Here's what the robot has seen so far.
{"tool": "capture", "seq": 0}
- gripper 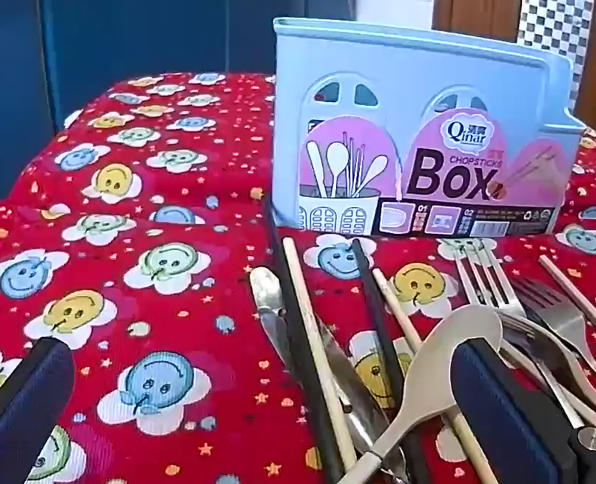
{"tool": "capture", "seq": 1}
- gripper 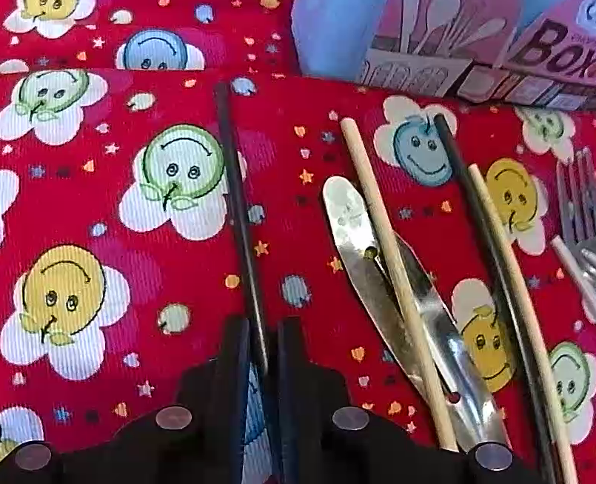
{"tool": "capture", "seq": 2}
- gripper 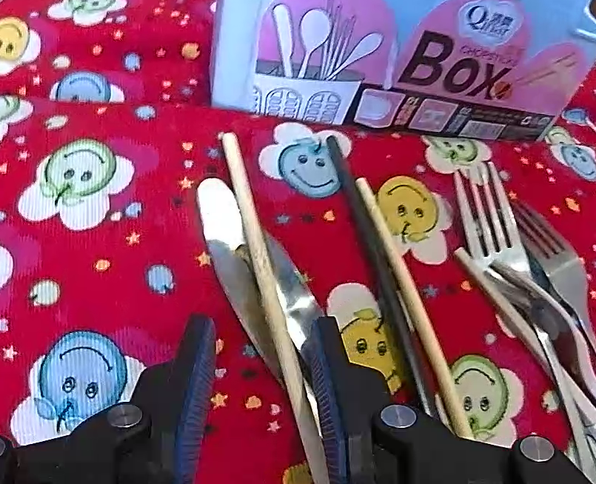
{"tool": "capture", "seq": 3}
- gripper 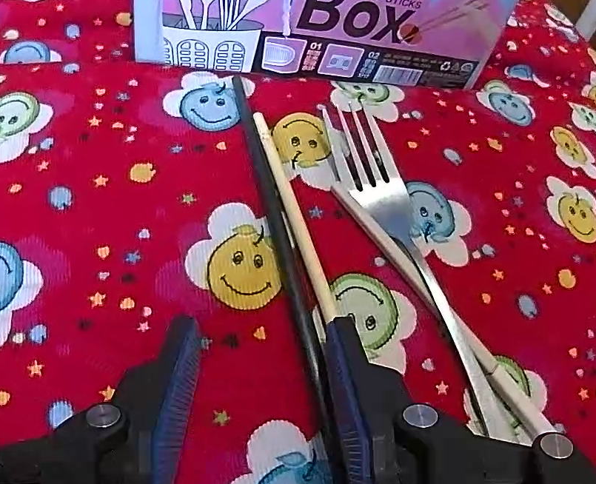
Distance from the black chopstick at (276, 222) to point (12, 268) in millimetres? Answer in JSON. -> {"value_mm": 88}
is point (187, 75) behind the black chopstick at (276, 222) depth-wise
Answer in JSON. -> {"value": true}
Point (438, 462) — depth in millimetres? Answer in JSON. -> {"value_mm": 70}
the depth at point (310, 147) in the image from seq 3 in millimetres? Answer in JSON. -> {"value_mm": 176}
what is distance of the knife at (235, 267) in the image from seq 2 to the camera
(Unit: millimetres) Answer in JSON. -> {"value_mm": 139}
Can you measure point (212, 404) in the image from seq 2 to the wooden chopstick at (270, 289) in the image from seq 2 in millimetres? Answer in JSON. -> {"value_mm": 37}
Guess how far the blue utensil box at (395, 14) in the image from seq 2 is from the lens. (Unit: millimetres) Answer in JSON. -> {"value_mm": 146}
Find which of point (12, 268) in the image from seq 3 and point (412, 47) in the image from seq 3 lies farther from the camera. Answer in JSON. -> {"value": "point (412, 47) in the image from seq 3"}
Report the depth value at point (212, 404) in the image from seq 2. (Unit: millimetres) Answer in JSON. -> {"value_mm": 117}
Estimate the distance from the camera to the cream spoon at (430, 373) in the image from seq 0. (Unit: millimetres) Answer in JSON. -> {"value_mm": 155}
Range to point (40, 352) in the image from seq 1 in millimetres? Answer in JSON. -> {"value_mm": 110}
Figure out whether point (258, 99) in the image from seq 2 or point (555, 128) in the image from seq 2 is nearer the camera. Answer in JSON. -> {"value": "point (258, 99) in the image from seq 2"}
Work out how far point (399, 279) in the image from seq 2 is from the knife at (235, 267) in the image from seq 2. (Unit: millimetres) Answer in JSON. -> {"value_mm": 53}
